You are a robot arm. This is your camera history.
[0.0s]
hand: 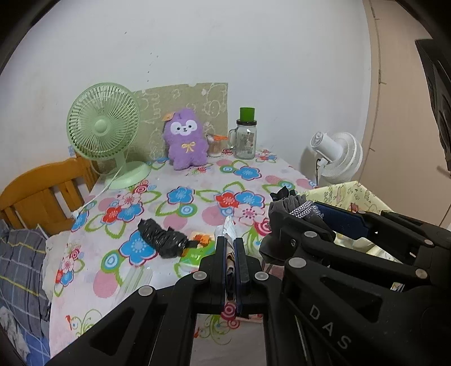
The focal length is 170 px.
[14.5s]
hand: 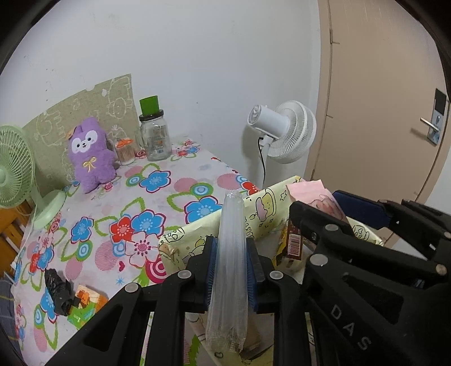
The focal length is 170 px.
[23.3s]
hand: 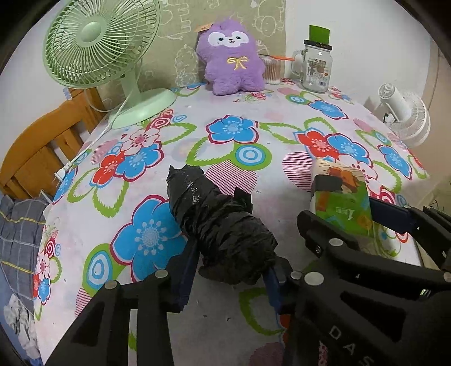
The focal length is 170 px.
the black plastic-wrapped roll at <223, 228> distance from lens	3.8 inches
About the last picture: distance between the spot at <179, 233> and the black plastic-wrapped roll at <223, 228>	2.4 inches
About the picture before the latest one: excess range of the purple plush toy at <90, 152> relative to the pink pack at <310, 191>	8.8 inches
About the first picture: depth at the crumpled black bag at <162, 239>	10.9 inches
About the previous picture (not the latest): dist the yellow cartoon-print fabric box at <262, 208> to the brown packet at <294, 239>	2.1 inches
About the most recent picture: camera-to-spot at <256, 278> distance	3.4 inches
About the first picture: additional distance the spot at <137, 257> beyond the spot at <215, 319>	3.2 inches
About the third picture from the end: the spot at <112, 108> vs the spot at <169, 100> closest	The spot at <112, 108>
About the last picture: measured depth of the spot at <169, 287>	2.7 inches
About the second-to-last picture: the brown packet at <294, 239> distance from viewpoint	7.4 inches
